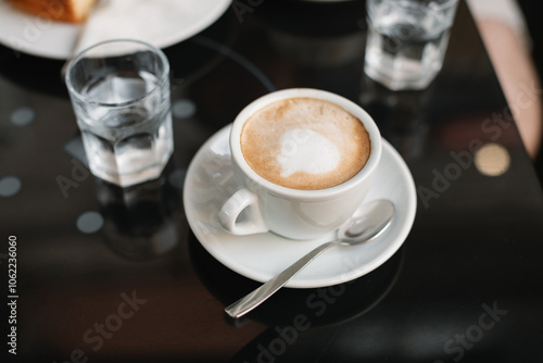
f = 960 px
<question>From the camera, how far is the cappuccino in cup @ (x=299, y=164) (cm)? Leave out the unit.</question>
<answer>57.1</answer>
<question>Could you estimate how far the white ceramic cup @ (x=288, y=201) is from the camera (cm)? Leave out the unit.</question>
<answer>55.6</answer>
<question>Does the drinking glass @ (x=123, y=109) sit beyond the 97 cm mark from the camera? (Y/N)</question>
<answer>N.</answer>
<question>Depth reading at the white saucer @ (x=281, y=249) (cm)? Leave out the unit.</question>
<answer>58.8</answer>
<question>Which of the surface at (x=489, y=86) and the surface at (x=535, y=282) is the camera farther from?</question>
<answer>surface at (x=489, y=86)</answer>
